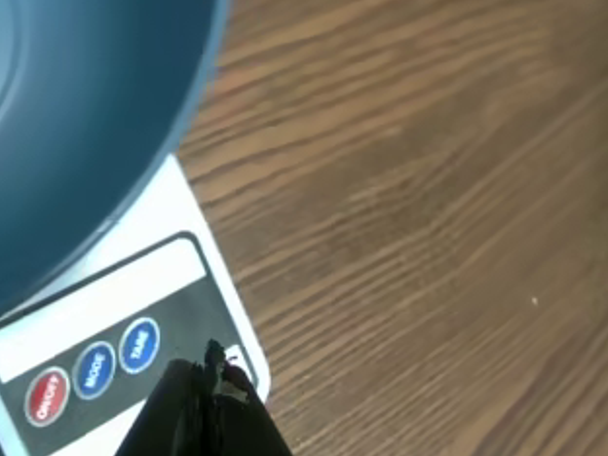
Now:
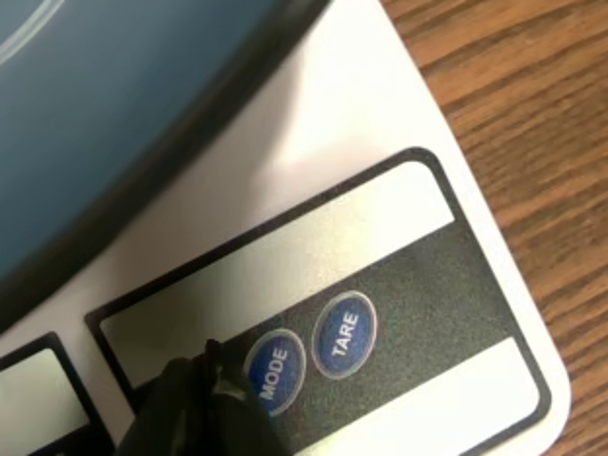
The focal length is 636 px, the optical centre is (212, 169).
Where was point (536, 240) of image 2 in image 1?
[257, 289]
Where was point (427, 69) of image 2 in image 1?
[194, 181]
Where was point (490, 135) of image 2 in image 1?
[231, 224]
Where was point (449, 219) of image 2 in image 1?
[203, 273]
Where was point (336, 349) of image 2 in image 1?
[133, 354]
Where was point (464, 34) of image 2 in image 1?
[218, 160]
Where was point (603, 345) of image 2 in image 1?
[291, 354]
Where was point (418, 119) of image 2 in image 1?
[186, 214]
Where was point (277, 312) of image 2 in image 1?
[99, 331]
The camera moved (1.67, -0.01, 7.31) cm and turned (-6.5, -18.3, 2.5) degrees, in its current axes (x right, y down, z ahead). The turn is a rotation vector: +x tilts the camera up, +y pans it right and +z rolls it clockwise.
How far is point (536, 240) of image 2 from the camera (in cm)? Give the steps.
Match in image 1: (257, 289)
Lens distortion: small
With the camera's turn undone = (257, 289) rotated by (6.5, 18.3, -2.5) degrees = (475, 215)
Disparity in x = 475 - 536 = -61 px
Pixels from centre = 475 - 212 = 263 px
Depth = (focal length * move right - pixels from centre * move ahead) / disparity = (636 * 1.67 - 263 * 7.31) / (-61) = (1062.12 - 1922.53) / (-61) = -860.41 / (-61) = 14.1 cm
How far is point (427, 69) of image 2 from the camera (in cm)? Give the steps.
Match in image 1: (194, 181)
Lens distortion: small
With the camera's turn undone = (194, 181) rotated by (6.5, 18.3, -2.5) degrees = (402, 103)
Disparity in y = 103 - 69 = 34 px
Pixels from centre = 103 - 169 = -66 px
Depth = (focal length * move down - pixels from centre * move ahead) / disparity = (636 * (-0.01) - (-66) * 7.31) / 34 = (-6.36 - (-482.46)) / 34 = 476.1 / 34 = 14.0 cm
